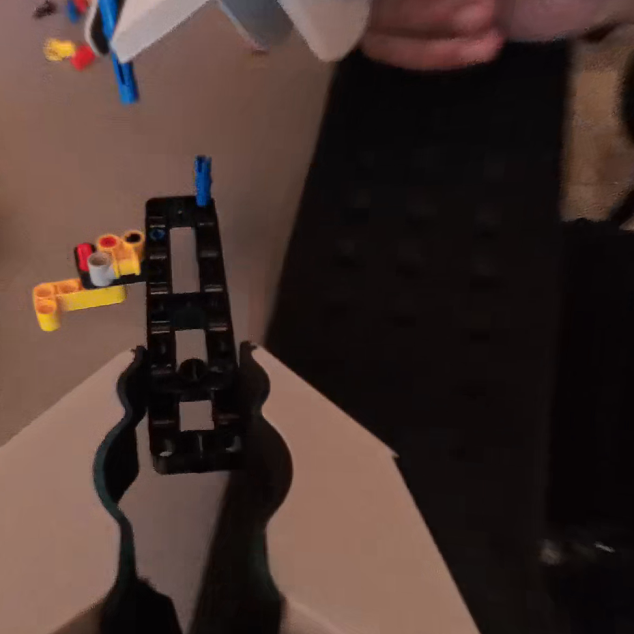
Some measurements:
Report the depth value at the point at <147, 443>. Give it in cm. Say it as you would aloud. -> nineteen centimetres
If you measured straight from the blue pin at <203, 174> to the point at <166, 423> with a ruler, what would you get in cm? Say it as you would aloud. -> nine centimetres
What's the camera's distance to the blue pin at <203, 174> in cm? Say it as you would aloud. -> eighteen centimetres
farther from camera: the point at <514, 22> or the point at <490, 460>? -> the point at <514, 22>
Compute the norm of the vector from the point at <147, 443> to the point at <306, 125>. Give it in cm. Say it as you would aloud. -> seventeen centimetres
